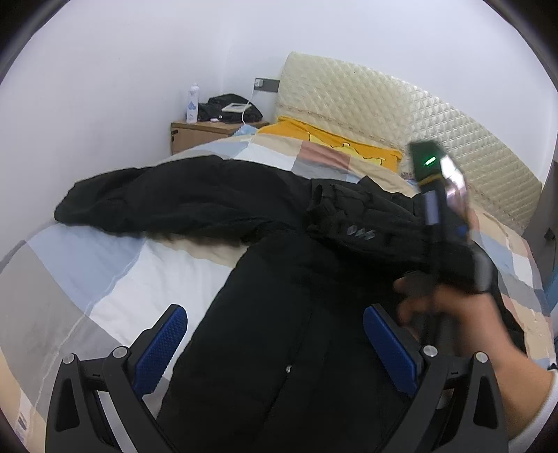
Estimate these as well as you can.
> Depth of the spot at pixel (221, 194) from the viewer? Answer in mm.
325 millimeters
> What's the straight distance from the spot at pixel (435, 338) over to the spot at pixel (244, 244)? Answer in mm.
267 millimeters
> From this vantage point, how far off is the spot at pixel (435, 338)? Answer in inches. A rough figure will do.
5 inches
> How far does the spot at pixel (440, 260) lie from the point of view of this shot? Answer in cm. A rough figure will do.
11 centimeters
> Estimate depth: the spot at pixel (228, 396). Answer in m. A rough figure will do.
0.11 meters
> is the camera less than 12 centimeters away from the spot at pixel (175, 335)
Yes
